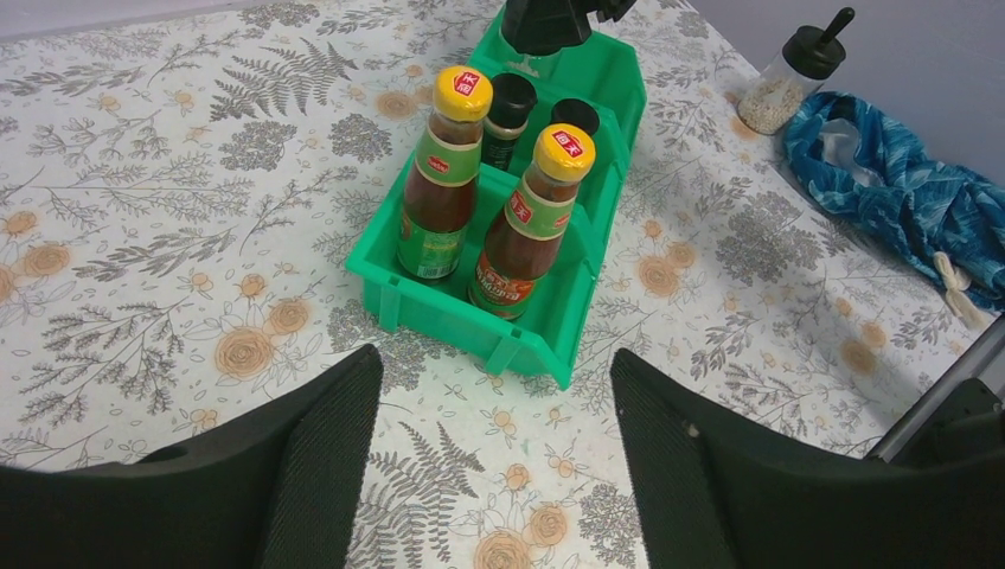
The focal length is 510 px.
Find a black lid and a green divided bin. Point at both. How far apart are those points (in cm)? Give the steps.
Black lid: pixel (574, 112), depth ≈ 41.7 cm
Green divided bin: pixel (529, 346), depth ≈ 34.5 cm
Offset across the image ≈ 18.8 cm
Depth offset = 41.7 - 34.5 = 7.2 cm
Straight-line distance = sqrt(offset across the image^2 + depth offset^2) = sqrt(18.8^2 + 7.2^2) = 20.1 cm
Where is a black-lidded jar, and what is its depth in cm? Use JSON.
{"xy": [514, 95], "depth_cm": 41.0}
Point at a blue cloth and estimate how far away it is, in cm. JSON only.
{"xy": [919, 202], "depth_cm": 57.9}
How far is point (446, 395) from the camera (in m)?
0.392
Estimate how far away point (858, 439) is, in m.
0.459
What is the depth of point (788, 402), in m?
0.460
